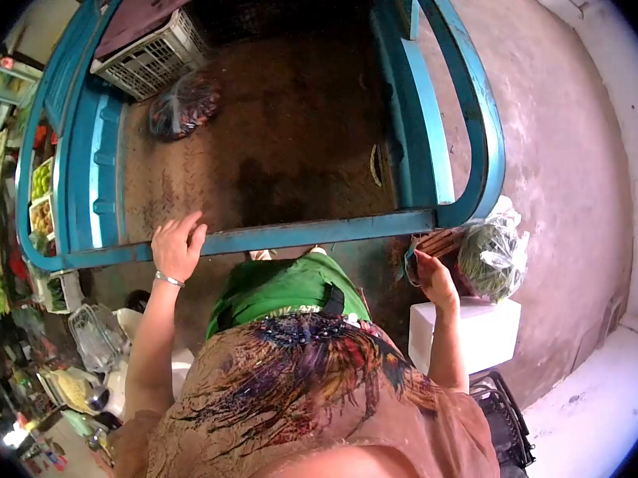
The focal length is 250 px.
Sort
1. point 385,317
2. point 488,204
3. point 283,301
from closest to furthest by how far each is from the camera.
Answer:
1. point 488,204
2. point 283,301
3. point 385,317

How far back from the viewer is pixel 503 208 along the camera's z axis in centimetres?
104.5

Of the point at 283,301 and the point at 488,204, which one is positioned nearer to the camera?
the point at 488,204

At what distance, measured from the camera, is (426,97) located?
0.368m

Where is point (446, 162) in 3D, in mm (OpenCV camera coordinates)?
(225, -136, 378)

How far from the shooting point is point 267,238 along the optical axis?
40.2 cm

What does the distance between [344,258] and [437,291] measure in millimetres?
840

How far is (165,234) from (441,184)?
1.608 ft

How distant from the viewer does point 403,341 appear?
123.0cm

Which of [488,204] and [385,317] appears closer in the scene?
[488,204]

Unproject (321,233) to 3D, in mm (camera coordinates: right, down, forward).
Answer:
(4, -9, 409)

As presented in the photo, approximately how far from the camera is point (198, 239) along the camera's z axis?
37.1 cm

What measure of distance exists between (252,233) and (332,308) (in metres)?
0.179

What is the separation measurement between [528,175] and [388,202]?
1157 millimetres

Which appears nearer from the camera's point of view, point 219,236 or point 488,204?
point 488,204

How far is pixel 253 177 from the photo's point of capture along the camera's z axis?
2.424ft

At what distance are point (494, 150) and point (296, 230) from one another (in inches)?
12.74

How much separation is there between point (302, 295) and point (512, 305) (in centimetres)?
109.6

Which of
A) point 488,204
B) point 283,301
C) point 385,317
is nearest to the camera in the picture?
point 488,204

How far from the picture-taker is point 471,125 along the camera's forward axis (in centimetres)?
24.5

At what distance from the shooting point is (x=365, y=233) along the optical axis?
409 millimetres

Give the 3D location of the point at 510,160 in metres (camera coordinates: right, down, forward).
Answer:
(1.169, -0.480, 1.104)

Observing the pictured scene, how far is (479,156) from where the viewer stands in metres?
0.244
